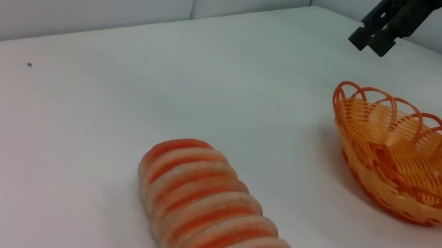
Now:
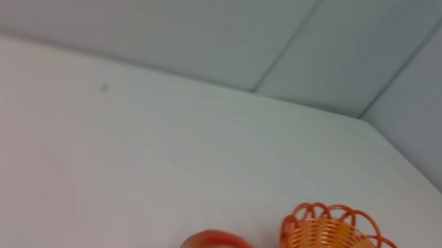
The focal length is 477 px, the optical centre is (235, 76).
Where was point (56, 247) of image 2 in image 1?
[16, 211]
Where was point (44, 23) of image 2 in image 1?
out of view
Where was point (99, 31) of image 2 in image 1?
[2, 16]
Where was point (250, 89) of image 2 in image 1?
[187, 17]
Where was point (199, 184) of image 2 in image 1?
[153, 114]
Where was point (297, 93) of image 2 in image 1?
[237, 3]
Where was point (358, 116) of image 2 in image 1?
[309, 3]
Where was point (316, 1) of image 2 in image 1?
out of view
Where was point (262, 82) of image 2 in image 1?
[196, 6]
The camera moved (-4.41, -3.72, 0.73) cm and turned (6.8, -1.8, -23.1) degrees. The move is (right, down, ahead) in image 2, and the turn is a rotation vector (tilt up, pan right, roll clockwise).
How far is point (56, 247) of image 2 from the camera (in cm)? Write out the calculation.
Match in image 1: (16, 211)
Lens distortion: small
Without the rotation = (16, 211) rotated by (-6.8, 1.8, 23.1) degrees = (-20, 173)
Shift in x = -20 − 56 = -76 px
Pixels from centre = -20 − 235 = -255 px
Depth = (focal length × move right − pixels from centre × move ahead) ÷ shift = (477 × (-4.41) − (-255) × 0.73) ÷ (-76) = (-2103.57 − (-186.15)) ÷ (-76) = -1917.42 ÷ (-76) = 25.2 cm
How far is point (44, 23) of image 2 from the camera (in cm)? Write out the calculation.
Match in image 1: out of view, so can't triangulate
Depth ≈ 41.7 cm
